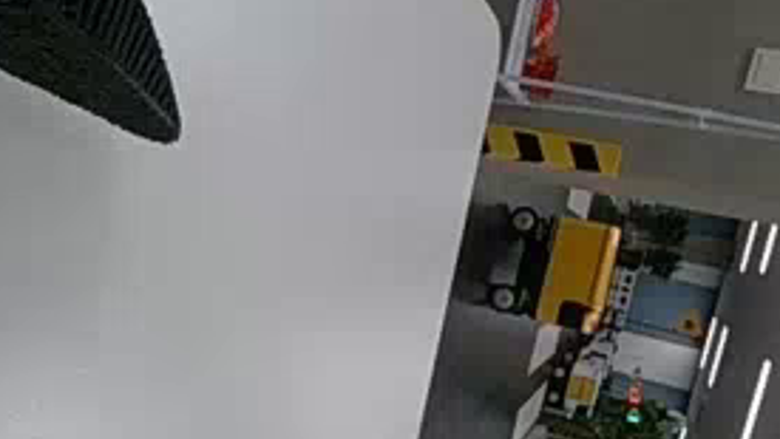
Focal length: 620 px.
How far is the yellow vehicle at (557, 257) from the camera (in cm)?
410.4
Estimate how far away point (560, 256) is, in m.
4.069
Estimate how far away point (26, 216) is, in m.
0.183
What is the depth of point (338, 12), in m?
0.310
